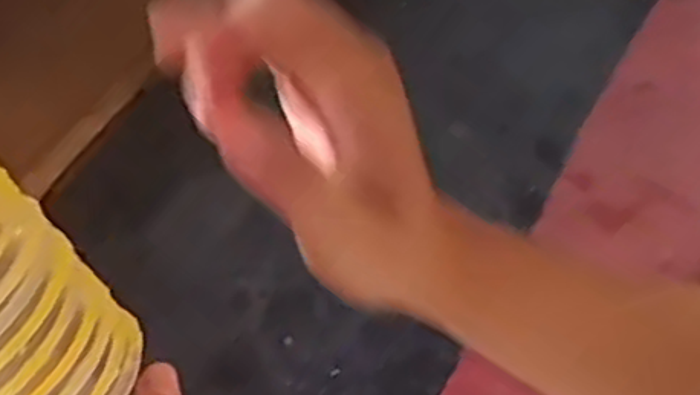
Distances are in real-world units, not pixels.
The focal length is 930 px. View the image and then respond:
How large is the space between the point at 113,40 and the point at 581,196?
1.402 ft

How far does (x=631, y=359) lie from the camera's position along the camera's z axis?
384 millimetres

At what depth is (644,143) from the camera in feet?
2.488

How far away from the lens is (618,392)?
38.8 cm

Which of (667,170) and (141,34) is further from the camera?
(141,34)

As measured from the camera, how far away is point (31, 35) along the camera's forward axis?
2.754 ft

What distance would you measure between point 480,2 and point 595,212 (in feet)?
0.683

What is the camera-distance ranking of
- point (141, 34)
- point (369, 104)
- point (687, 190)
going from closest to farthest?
point (369, 104) < point (687, 190) < point (141, 34)

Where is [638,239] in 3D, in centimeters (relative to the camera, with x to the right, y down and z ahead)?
(21.4, 3.3, 71.9)

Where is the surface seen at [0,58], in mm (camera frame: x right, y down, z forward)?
(-325, -128, 848)

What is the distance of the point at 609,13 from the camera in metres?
0.811

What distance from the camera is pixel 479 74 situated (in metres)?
0.792

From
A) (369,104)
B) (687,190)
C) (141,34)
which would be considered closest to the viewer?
(369,104)

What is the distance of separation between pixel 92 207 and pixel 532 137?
13.84 inches

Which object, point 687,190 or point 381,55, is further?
point 687,190

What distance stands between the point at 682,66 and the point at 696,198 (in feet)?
0.386

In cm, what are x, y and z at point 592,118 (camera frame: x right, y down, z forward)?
(18.9, -6.1, 75.9)

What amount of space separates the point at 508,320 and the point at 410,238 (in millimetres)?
85

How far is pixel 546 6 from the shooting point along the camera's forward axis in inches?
31.91

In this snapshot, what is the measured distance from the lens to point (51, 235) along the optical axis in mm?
263

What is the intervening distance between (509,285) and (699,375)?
0.104 metres

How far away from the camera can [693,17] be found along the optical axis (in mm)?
813

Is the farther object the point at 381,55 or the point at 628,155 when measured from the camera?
the point at 628,155
